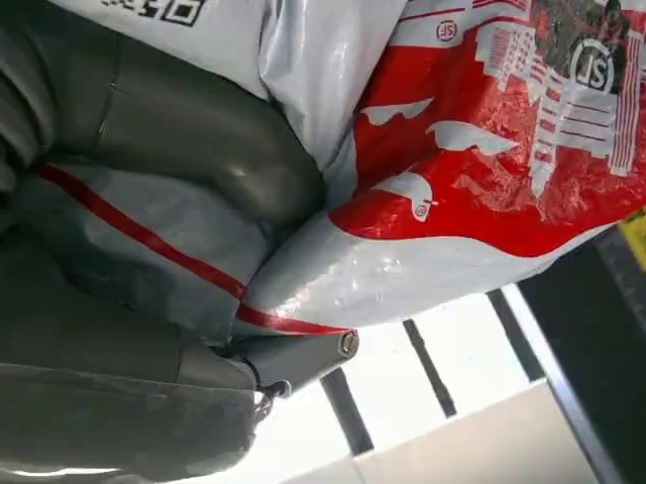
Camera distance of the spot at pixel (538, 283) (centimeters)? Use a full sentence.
The distance from the camera to the spot at pixel (538, 283) is 25.6 cm.
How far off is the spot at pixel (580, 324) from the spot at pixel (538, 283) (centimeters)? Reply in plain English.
Straight-line distance, the spot at pixel (538, 283) to the spot at pixel (580, 324): 3.2 cm.
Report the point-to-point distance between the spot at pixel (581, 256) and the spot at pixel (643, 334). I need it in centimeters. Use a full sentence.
The distance separating the spot at pixel (581, 256) and the spot at pixel (643, 334) is roughly 5.3 cm.
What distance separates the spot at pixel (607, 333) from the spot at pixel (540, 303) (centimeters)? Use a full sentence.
The direct distance between the spot at pixel (607, 333) and the spot at pixel (540, 303) works out to 3.8 cm.
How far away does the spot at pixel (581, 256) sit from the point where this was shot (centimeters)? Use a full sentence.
The distance between the lens and the spot at pixel (581, 256) is 25.3 cm.
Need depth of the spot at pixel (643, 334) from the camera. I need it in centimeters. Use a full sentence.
From the lens, the spot at pixel (643, 334) is about 24.2 cm away.
